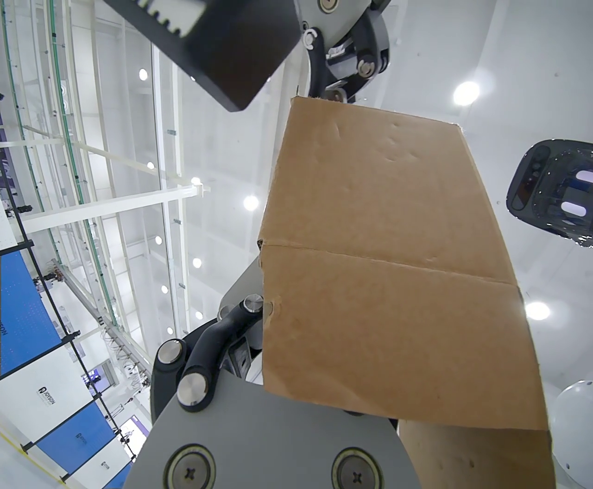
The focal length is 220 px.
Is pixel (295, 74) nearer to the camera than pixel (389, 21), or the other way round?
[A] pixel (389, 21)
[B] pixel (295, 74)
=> A
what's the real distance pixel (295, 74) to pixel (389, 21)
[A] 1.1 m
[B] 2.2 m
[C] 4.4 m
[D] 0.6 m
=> A
